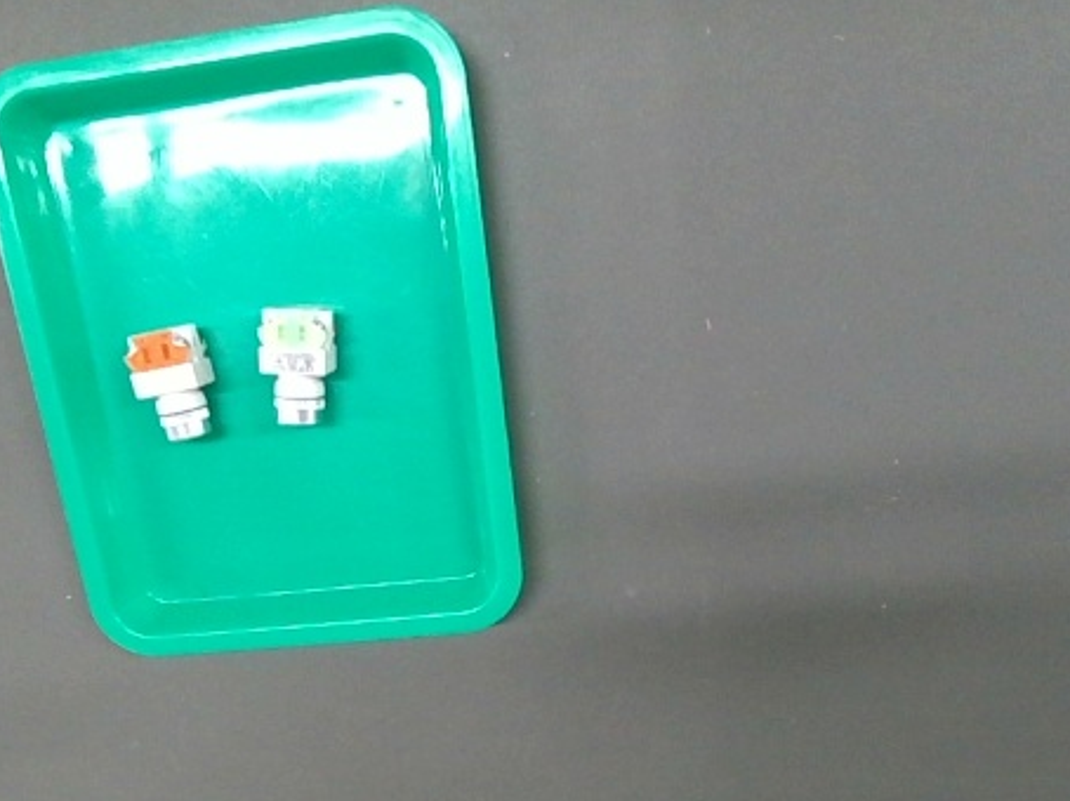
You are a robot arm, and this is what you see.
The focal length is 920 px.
Judging by the image, how wide do you think the green tray near (208, 180) is? In mm, please.

265 mm

